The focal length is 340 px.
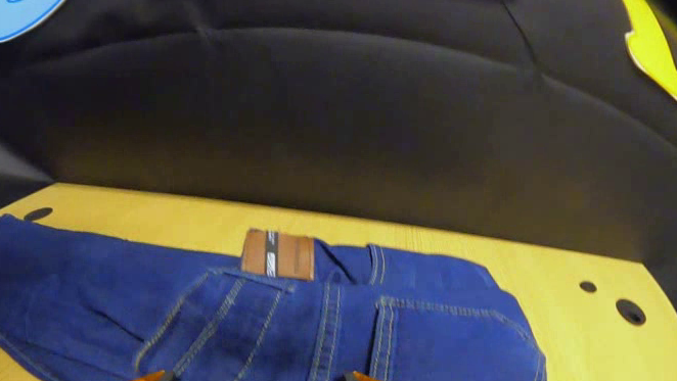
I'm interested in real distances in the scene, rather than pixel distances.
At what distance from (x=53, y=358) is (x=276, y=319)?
0.16 meters

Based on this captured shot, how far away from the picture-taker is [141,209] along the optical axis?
40.4cm

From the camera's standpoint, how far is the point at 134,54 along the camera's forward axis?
0.31 m

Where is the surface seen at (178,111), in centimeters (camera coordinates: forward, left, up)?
(35.8, 18.8, 11.7)

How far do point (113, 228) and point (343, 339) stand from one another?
0.34 metres

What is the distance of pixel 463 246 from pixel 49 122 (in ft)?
2.14

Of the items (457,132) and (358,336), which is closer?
(358,336)

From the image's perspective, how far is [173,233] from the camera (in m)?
0.35

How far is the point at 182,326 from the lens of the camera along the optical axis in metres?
0.17

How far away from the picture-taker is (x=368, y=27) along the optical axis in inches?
11.14

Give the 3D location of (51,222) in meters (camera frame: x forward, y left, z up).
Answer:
(0.356, 0.429, -0.037)

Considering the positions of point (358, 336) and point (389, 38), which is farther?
point (389, 38)

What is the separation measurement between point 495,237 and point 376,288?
0.24 metres

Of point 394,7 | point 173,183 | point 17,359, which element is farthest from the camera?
point 173,183

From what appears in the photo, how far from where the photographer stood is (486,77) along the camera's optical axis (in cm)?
29.0

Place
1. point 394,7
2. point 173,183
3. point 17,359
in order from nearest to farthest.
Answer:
point 17,359 < point 394,7 < point 173,183

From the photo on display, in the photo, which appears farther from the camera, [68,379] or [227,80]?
[227,80]

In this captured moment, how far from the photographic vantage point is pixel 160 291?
192mm

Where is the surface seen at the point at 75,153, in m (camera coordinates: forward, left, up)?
(0.420, 0.430, 0.092)

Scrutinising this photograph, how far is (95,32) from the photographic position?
0.29 metres

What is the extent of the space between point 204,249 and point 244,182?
0.406 feet

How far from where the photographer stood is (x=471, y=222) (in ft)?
1.28

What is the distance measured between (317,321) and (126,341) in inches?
5.04
